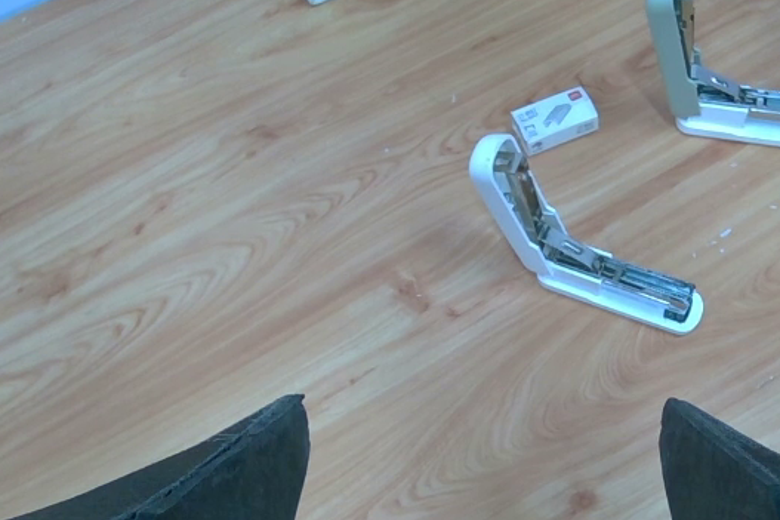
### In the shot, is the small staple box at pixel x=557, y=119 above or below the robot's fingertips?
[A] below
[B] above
B

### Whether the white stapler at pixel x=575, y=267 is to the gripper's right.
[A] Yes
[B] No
A

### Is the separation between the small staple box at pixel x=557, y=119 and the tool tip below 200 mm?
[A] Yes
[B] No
B

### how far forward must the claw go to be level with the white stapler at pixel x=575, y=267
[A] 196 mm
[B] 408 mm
A

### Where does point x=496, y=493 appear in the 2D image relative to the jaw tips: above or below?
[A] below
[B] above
A

